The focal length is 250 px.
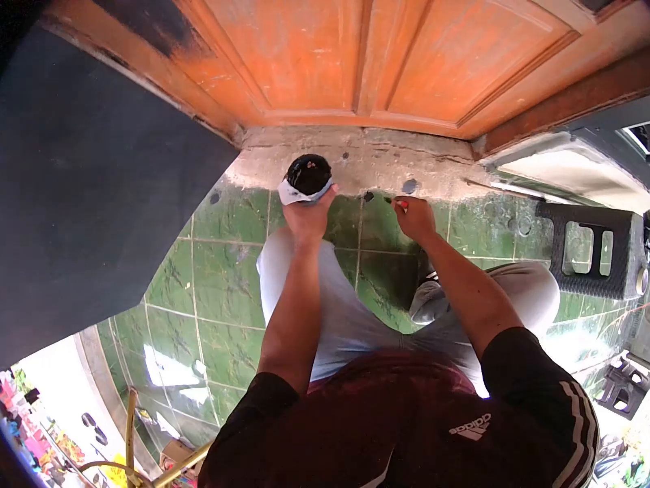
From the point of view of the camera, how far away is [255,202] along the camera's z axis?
0.812 meters

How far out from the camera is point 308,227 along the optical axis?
0.471m

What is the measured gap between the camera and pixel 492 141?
0.583 metres

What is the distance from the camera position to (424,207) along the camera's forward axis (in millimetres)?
538

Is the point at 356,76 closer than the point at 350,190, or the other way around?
the point at 356,76

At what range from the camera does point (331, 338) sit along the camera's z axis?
0.471 m

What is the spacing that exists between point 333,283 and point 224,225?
501mm

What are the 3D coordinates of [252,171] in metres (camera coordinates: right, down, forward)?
(-0.244, -0.239, 0.783)

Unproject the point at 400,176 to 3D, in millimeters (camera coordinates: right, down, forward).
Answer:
(236, -215, 747)

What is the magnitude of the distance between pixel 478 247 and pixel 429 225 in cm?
40.9

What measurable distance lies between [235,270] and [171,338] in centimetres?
48.9

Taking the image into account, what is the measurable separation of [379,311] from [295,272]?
1.491 ft

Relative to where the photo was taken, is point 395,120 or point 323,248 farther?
point 395,120

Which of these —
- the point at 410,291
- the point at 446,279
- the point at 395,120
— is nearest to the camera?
the point at 446,279

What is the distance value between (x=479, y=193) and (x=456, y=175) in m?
0.122

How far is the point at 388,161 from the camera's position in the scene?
2.428 feet

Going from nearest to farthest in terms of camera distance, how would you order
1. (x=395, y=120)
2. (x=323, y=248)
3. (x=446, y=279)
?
(x=446, y=279)
(x=323, y=248)
(x=395, y=120)

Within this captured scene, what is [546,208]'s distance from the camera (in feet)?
2.256

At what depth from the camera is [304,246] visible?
1.555 ft

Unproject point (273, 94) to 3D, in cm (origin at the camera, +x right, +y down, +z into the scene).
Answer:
(-13.9, -38.3, 55.3)

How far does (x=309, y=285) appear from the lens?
0.464m

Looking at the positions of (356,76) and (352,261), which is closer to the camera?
(356,76)

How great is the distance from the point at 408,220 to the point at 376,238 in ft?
0.816
